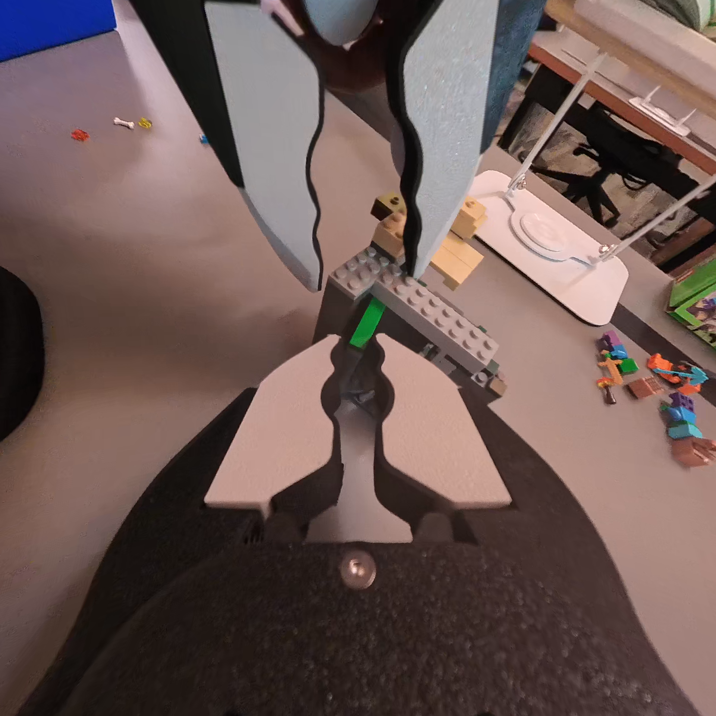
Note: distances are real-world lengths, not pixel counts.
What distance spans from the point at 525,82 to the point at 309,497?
4403 millimetres

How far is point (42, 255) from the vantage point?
0.629 feet

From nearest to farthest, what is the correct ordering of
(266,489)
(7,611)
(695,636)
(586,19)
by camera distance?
(266,489) < (7,611) < (695,636) < (586,19)

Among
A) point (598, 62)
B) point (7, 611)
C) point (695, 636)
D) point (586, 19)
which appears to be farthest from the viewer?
point (598, 62)

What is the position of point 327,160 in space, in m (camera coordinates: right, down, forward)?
(-0.033, -0.217, 0.329)

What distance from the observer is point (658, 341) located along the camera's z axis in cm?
33.0

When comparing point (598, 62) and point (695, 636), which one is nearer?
point (695, 636)

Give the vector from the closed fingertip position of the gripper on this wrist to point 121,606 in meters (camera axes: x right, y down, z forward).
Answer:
(-0.038, 0.049, -0.096)

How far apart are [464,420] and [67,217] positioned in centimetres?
28.8

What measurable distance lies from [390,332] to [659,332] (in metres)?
0.373

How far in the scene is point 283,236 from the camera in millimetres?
114

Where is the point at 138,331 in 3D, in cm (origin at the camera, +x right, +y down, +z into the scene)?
(-13.5, -1.6, 18.5)

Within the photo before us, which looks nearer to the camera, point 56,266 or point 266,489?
point 266,489

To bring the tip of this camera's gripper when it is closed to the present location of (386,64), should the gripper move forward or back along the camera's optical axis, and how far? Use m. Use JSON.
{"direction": "back", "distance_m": 0.051}

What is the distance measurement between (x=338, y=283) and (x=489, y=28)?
0.291ft

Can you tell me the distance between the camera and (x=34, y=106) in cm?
25.1

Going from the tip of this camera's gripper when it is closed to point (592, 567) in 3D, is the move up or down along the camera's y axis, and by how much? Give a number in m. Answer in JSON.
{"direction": "down", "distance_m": 0.046}

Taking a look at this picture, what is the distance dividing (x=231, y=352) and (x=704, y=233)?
2049mm

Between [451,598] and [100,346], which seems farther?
[100,346]

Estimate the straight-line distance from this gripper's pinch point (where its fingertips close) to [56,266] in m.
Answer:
0.203

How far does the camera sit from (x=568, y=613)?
0.147 feet

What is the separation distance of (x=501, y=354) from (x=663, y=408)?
0.548 feet

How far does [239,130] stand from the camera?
8.9 cm

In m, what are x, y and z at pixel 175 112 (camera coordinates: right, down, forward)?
(-0.180, -0.243, 0.298)

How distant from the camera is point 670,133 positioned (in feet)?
3.349

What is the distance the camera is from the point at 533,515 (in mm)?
61

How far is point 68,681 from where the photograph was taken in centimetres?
4.1
